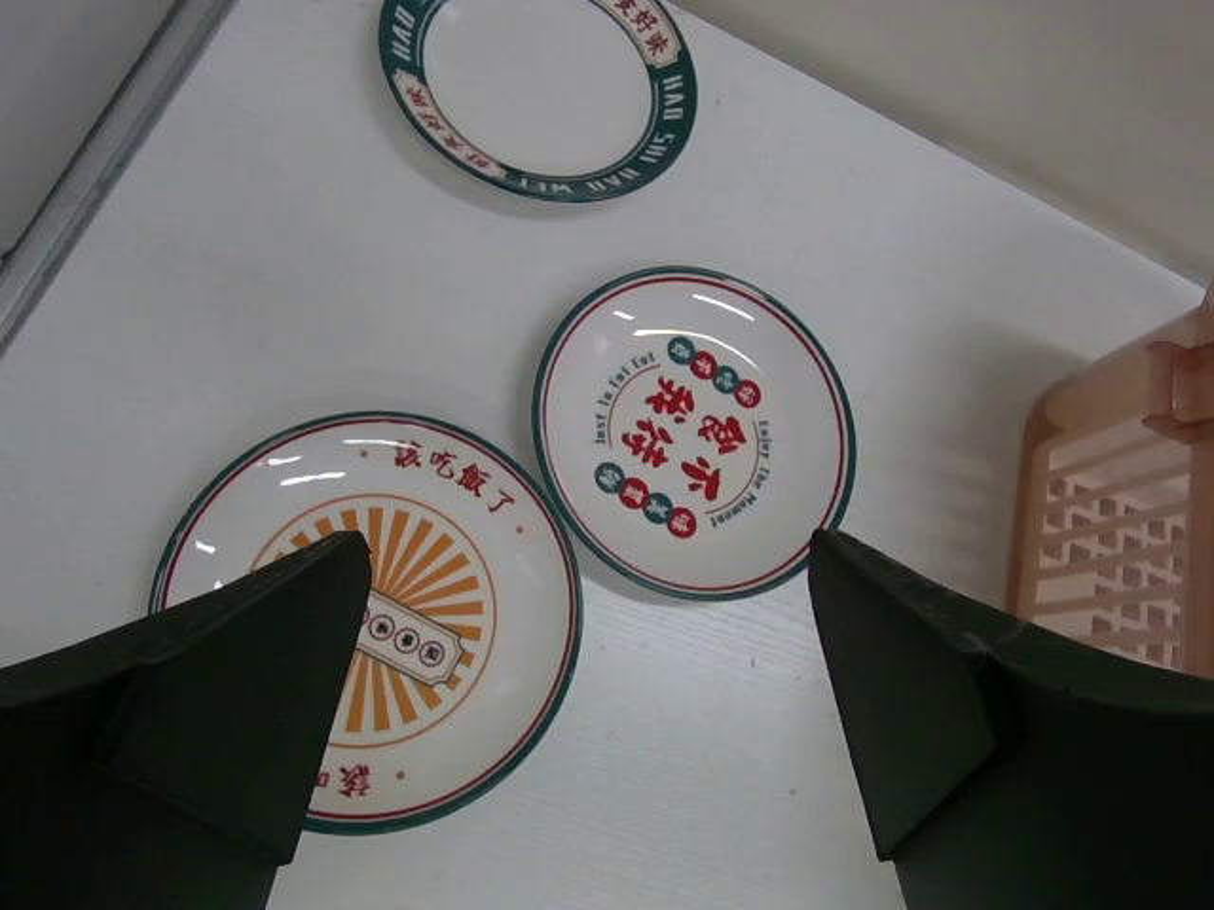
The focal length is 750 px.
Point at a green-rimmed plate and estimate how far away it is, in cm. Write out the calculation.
Location: (554, 99)
Opposite edges: (399, 101), (695, 101)
Size in pixels = 695 - 399 = 296 px
Real size: about 18.8 cm
Distance = focal length * real size / size in pixels = 750 * 18.8 / 296 = 47.6 cm
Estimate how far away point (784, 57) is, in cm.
54.1
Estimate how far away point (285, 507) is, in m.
0.37
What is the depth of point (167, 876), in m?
0.09
